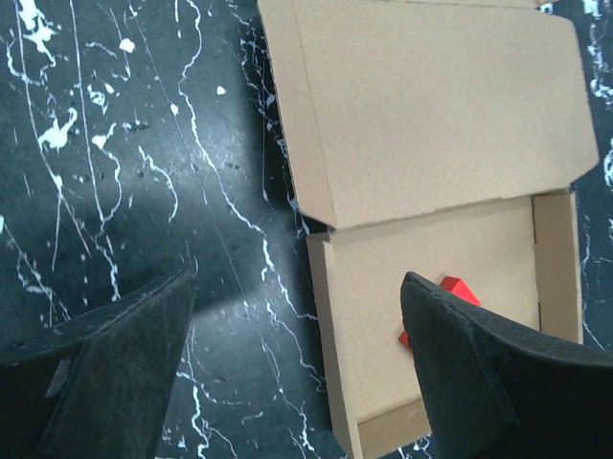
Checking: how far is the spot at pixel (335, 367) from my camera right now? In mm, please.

211 millimeters from the camera.

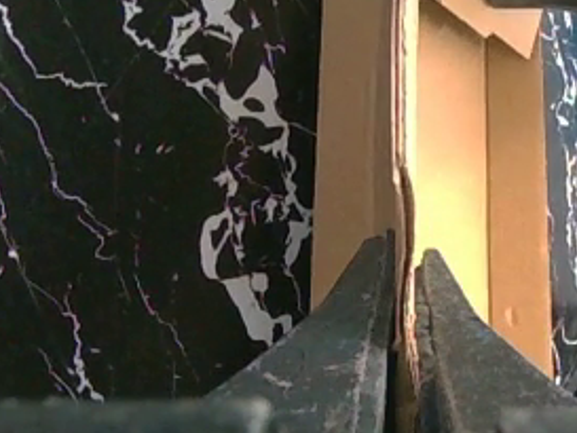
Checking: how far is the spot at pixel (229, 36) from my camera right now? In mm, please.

275 millimeters from the camera.

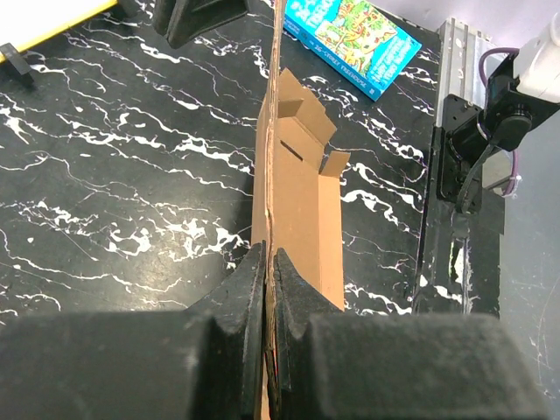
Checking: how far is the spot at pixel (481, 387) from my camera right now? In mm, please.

29 millimeters from the camera.

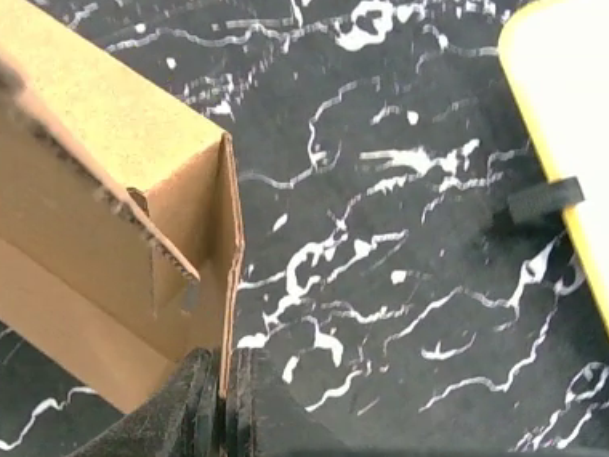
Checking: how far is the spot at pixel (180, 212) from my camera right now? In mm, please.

143 millimeters from the camera.

